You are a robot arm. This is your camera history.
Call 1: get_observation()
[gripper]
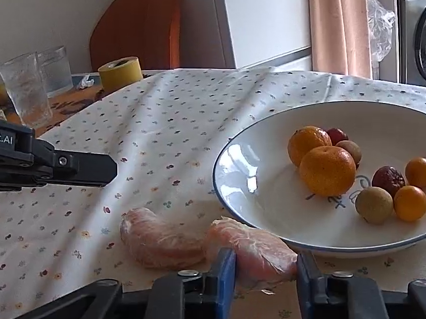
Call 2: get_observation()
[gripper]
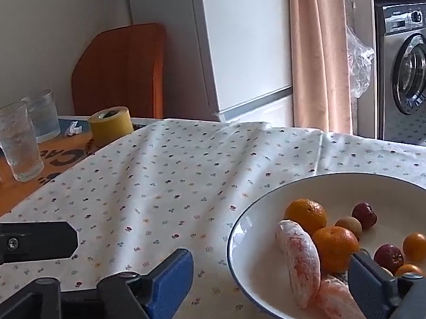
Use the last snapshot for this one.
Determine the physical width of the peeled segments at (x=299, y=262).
Around 1.0 inches.
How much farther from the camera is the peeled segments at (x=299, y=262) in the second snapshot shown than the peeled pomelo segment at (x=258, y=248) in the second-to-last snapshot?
5.7 inches.
